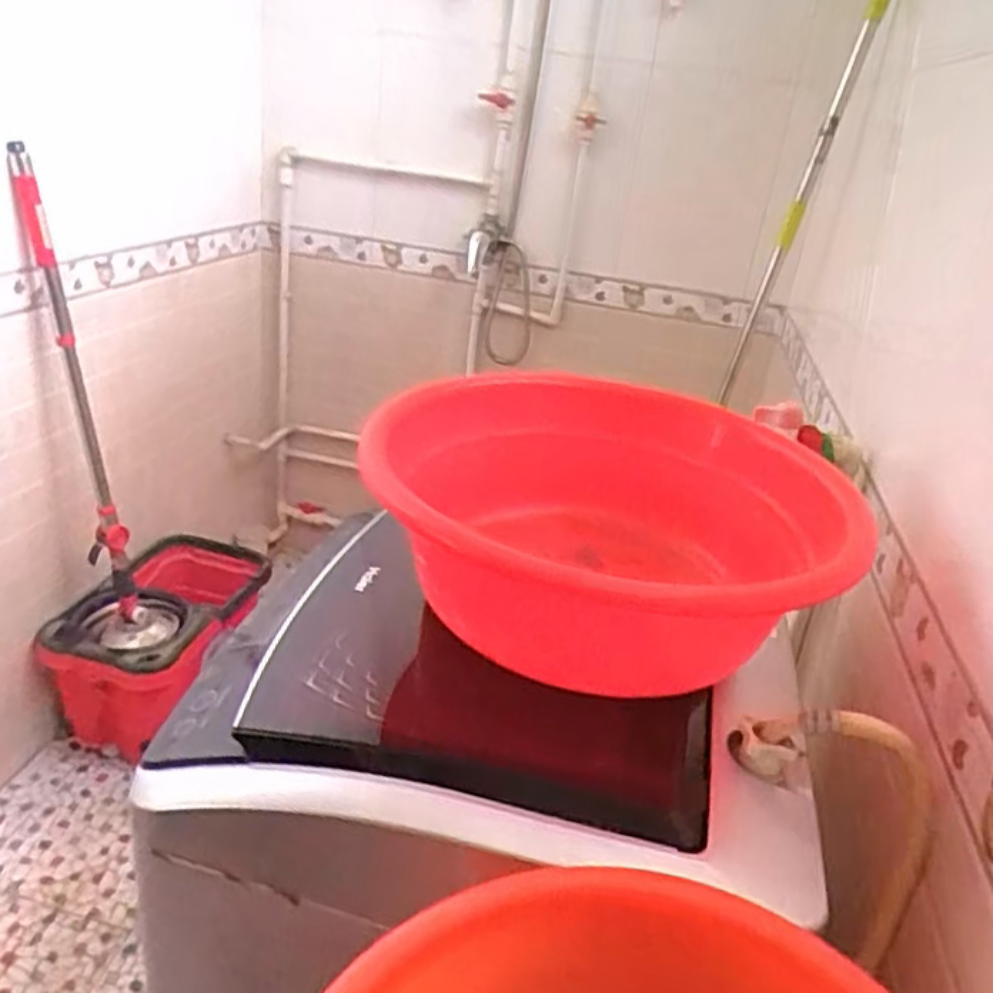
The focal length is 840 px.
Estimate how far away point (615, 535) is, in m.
0.64
